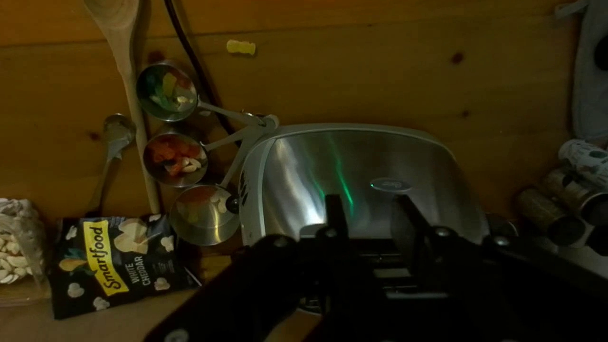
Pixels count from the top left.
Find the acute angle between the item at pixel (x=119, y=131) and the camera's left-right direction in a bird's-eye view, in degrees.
63
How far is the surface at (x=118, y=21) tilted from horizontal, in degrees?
19
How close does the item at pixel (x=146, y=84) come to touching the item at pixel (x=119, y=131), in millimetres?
22
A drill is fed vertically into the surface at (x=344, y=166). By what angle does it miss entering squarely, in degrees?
83
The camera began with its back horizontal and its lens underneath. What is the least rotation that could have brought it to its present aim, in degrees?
31
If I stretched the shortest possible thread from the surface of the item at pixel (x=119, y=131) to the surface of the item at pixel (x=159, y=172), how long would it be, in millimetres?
16
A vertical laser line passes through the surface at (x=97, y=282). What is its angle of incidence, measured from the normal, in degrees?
16
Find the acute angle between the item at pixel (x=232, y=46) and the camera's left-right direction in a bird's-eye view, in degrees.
7
